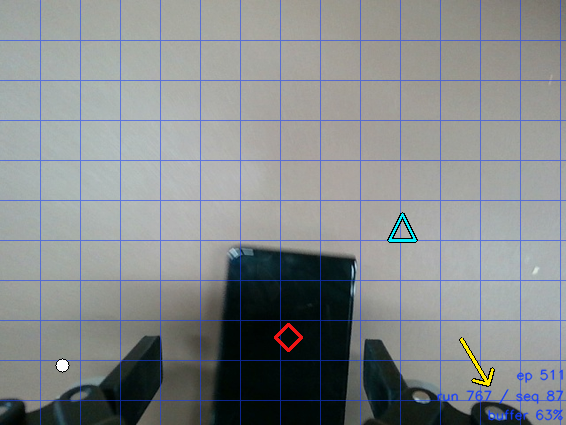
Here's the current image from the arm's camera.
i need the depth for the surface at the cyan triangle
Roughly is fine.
approximately 8 inches

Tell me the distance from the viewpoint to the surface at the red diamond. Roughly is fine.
approximately 6 inches

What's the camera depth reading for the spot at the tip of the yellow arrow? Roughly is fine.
approximately 8 inches

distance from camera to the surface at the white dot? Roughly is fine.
approximately 7 inches

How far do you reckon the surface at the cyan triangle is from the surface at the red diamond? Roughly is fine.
approximately 4 inches

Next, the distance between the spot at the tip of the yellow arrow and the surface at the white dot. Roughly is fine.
approximately 10 inches

